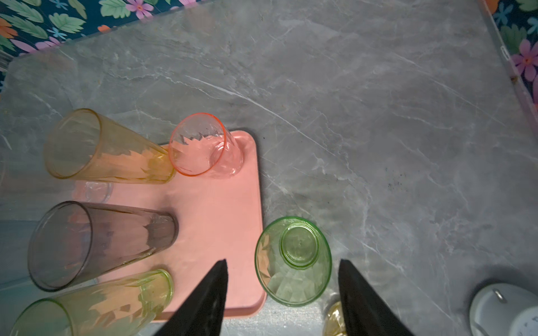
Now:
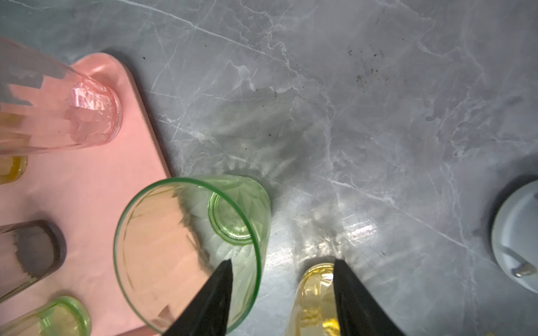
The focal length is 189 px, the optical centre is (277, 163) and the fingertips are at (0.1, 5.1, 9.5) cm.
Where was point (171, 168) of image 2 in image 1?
[262, 205]
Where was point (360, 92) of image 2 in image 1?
[389, 193]
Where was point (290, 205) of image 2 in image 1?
[333, 251]
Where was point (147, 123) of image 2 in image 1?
[256, 174]
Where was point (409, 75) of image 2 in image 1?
[421, 192]
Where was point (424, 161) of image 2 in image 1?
[426, 248]
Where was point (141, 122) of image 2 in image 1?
[251, 172]
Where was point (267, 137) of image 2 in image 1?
[326, 203]
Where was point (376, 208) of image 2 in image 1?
[390, 271]
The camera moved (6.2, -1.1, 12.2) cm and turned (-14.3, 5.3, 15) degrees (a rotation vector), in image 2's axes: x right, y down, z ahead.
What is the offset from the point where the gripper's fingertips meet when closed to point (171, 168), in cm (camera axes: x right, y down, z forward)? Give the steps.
Same point in image 1: (262, 205)
Lens distortion: small
With the camera's turn undone = (262, 205) rotated by (14.3, -5.3, -15) degrees = (250, 162)
Shift in x = 250 - 171 = 79 px
Pixels from centre = 250 - 277 = -27 px
Depth = (focal length * move right - pixels from centre * move ahead) / shift = (189 * 6.2 - (-27) * 12.2) / 79 = (1171.8 - (-329.4)) / 79 = 1501.2 / 79 = 19.0 cm
Right of the camera = (x - centre x) * depth / focal length = (171 - 277) * 19.0 / 189 = -10.7 cm
Down from the camera = (y - centre y) * depth / focal length = (168 - 163) * 19.0 / 189 = 0.5 cm
Offset = (right, down, depth) - fingertips = (-10.7, 0.5, 19.0) - (0.1, 5.1, 9.5) = (-10.8, -4.6, 9.5) cm
Between the fingers? no
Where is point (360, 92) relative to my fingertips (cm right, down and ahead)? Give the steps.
Same point in image 1: (389, 193)
Lens distortion: small, but non-square pixels can throw off triangulation
Depth by eye ~ 16.8 cm
Right of the camera ~ 7.4 cm
Down from the camera ~ -5.9 cm
Offset = (right, down, depth) - fingertips = (7.4, -5.9, 16.8) - (0.1, 5.1, 9.5) = (7.3, -11.0, 7.3) cm
Between the fingers? no
